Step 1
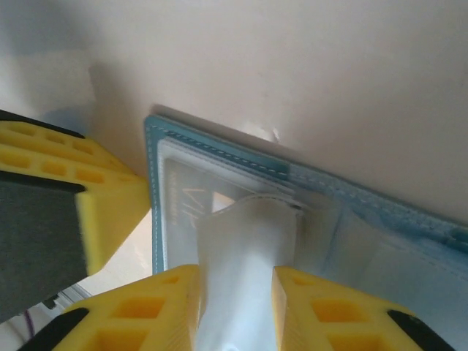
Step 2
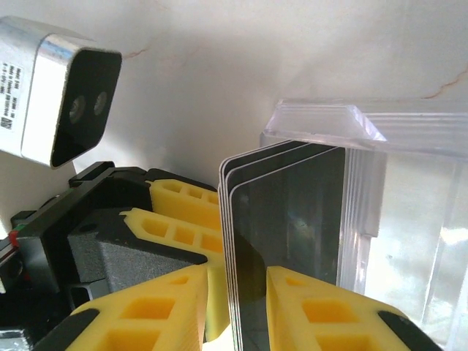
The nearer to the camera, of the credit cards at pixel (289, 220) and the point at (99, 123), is the credit cards at pixel (289, 220).
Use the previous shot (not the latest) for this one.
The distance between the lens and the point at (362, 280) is 9 cm.
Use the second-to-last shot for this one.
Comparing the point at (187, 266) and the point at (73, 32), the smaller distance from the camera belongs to the point at (187, 266).
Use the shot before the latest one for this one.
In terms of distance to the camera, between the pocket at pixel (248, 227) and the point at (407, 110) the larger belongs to the pocket at pixel (248, 227).
